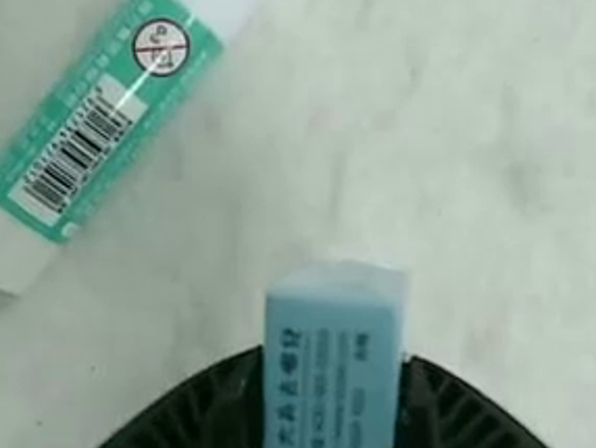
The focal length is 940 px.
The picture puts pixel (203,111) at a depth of 186 millimeters.
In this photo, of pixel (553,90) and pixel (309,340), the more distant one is pixel (553,90).
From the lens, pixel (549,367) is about 176 millimeters away.
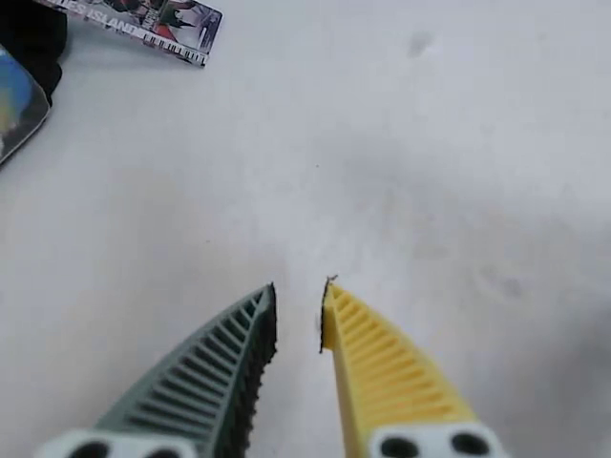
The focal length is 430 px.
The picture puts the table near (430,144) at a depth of 227 millimeters.
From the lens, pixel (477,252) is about 196 millimeters away.
